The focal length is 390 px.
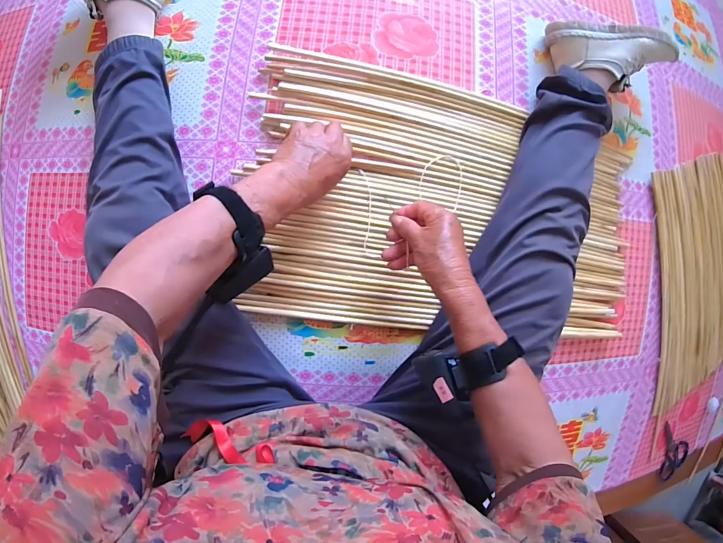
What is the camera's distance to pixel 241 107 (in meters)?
0.47

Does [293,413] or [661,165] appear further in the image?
[661,165]

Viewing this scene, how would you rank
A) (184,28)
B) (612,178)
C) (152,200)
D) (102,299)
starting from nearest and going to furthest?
(102,299)
(152,200)
(184,28)
(612,178)

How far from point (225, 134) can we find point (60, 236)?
0.31 m

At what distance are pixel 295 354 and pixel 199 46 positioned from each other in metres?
0.45

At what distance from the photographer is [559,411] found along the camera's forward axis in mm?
579

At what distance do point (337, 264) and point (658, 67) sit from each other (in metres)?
0.75

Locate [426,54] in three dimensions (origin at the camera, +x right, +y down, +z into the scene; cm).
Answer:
(9.3, -30.6, 49.1)

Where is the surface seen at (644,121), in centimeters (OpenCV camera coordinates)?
(53.5, -26.9, 55.5)

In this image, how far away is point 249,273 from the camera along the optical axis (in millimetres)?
362

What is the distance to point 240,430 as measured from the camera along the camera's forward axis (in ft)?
1.23

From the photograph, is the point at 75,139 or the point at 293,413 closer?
the point at 293,413

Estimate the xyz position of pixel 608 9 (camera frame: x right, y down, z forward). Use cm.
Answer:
(47.9, -49.0, 51.5)

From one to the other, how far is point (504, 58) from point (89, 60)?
0.64m

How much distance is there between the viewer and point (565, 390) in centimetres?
57.1

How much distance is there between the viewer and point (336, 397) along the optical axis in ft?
1.73

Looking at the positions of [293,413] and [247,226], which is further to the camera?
[293,413]

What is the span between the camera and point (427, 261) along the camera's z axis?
0.38 m

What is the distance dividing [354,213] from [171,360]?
283 mm

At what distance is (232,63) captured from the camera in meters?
0.46

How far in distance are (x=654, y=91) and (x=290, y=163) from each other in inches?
28.11

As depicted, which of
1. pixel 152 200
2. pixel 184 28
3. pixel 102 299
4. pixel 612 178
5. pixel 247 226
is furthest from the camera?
pixel 612 178

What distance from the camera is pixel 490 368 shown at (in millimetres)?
339
